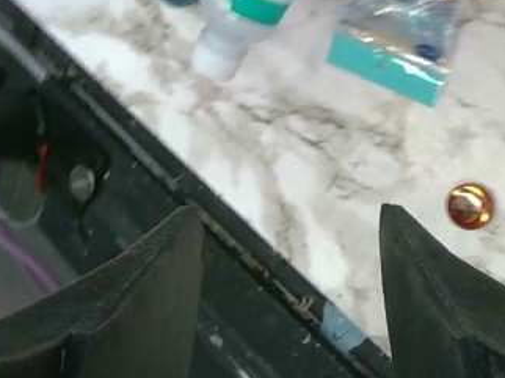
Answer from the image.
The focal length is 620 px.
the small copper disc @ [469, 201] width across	1.0 inches
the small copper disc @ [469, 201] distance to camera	13.7 inches
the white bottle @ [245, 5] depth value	12.6 inches
